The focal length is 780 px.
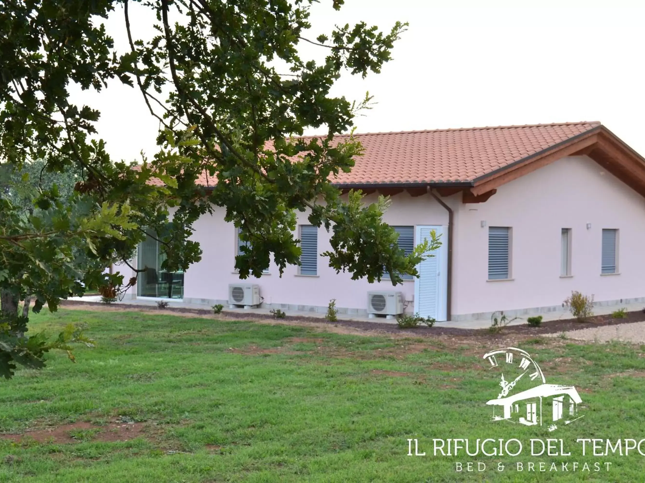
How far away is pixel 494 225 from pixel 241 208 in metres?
14.6

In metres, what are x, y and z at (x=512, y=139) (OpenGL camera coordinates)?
(5.12, 2.75, -21.24)

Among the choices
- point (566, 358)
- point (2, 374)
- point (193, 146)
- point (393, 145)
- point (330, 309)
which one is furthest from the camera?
point (393, 145)

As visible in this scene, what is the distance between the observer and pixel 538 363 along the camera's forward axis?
11891mm

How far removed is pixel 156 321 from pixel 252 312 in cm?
282

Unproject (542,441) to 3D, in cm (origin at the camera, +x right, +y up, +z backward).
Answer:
(197, -180, -707)

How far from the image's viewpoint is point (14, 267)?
3.17 meters

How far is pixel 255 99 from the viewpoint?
5.24m

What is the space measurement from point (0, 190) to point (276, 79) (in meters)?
2.24

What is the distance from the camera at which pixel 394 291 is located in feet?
59.3

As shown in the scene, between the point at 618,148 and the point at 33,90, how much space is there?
2027 centimetres

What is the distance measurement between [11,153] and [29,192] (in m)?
1.16

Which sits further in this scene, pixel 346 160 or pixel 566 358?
pixel 566 358

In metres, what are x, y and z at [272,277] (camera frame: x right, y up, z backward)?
(-1.31, -0.93, -20.48)

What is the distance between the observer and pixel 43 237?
2.95 metres

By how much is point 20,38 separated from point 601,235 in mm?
20414

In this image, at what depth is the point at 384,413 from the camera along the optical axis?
8068mm

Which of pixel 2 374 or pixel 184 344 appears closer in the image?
pixel 2 374

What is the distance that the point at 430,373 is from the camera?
35.5 ft

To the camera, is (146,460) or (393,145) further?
(393,145)

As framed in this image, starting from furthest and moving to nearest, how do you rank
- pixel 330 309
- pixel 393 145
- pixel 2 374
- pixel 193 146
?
pixel 393 145 > pixel 330 309 > pixel 193 146 > pixel 2 374

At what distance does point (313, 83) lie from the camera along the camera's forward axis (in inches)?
196

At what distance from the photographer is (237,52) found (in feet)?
16.5
